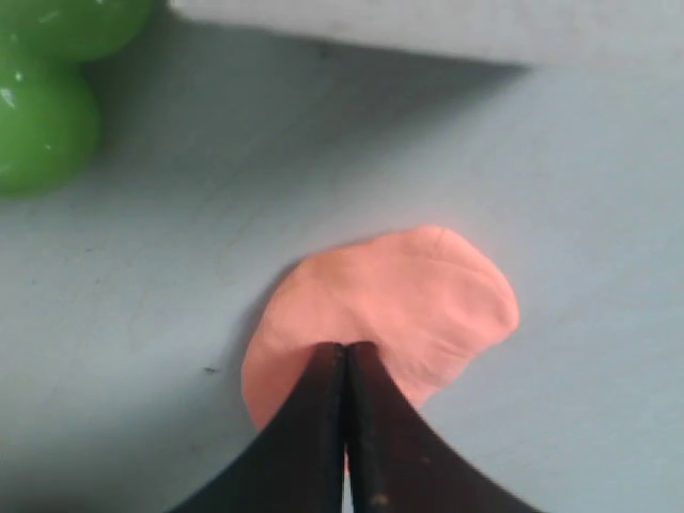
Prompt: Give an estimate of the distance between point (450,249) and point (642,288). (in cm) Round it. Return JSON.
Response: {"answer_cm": 5}

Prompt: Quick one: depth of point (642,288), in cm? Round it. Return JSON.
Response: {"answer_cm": 13}

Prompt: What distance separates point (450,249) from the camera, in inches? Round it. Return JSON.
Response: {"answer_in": 4}

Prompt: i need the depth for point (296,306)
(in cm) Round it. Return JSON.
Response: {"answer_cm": 12}

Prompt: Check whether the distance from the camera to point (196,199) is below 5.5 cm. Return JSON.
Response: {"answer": false}

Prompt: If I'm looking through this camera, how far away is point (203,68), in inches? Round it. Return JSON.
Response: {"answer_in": 4}

